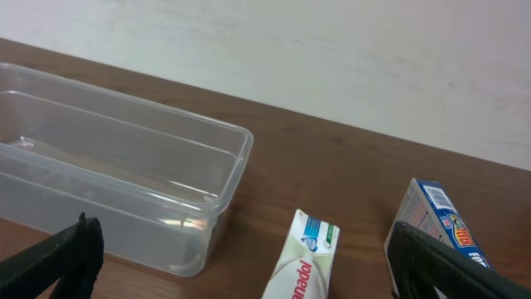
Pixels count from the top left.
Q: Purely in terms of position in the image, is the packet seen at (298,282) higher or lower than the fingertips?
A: lower
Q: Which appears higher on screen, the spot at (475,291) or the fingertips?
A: the fingertips
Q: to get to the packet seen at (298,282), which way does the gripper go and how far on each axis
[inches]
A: right: 1.7 in, down: 5.6 in and forward: 3.9 in
